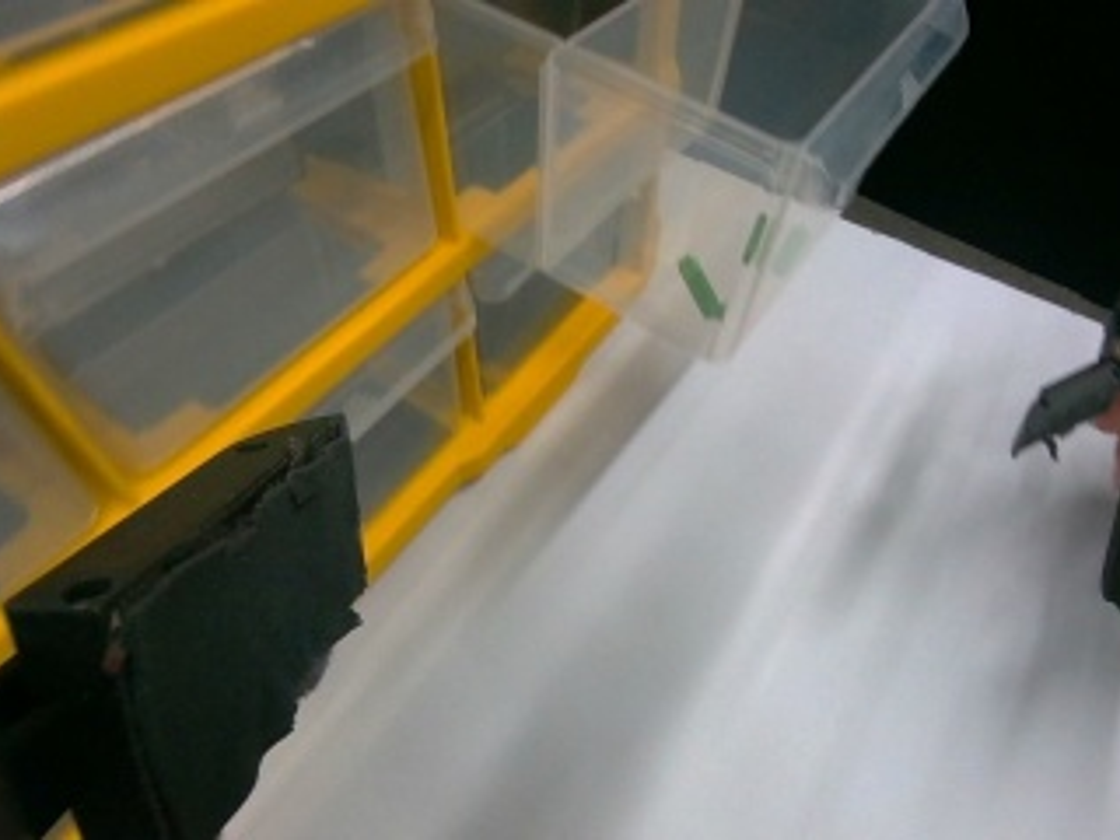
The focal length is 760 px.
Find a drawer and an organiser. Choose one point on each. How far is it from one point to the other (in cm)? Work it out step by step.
Drawer: pixel (5, 498), depth ~ 15.7 cm
Organiser: pixel (162, 253), depth ~ 16.3 cm
Difference across the image ~ 6.0 cm
Depth difference = 16.3 - 15.7 = 0.6 cm
Distance = sqrt(difference across the image**2 + depth difference**2) = sqrt(6.0**2 + 0.6**2) = 6.0 cm
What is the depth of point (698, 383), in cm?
38.4
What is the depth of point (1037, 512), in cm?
35.7
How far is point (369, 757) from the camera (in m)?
0.263
